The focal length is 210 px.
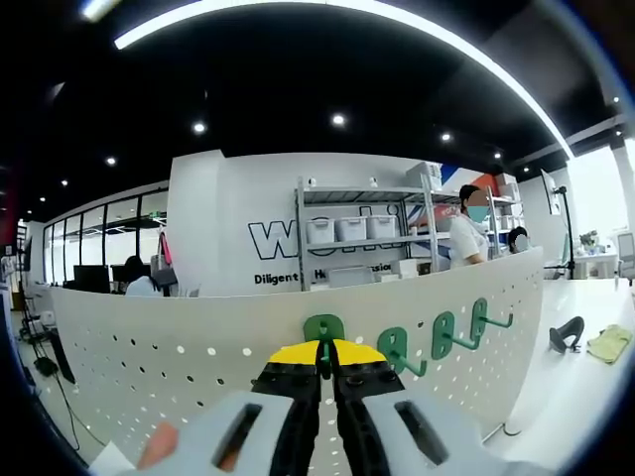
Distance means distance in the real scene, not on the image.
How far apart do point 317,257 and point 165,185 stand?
2.740 m

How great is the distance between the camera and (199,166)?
7.176ft

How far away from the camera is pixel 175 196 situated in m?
2.085

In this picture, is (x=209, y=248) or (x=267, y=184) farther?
(x=267, y=184)

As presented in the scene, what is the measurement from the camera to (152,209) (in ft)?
8.463

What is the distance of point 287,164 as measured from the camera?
8.581 feet

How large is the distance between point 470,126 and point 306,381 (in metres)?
3.923

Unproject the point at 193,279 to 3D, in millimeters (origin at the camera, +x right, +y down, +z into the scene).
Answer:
(-1502, 421, 2087)

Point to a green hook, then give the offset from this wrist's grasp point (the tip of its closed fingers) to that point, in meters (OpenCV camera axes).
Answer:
(323,332), offset (0.003, 0.005, -0.003)

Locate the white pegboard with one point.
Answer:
[159, 357]

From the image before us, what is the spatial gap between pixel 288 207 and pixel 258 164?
731 millimetres

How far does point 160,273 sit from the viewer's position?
1.827m

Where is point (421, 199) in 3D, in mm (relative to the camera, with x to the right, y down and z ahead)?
(1378, -607, 2688)

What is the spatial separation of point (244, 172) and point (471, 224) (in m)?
2.550

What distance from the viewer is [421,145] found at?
2949 millimetres

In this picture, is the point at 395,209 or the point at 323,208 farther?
the point at 395,209

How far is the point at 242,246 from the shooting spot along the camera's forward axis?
241.4cm

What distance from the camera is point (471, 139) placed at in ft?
8.950

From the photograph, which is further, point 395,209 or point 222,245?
point 395,209
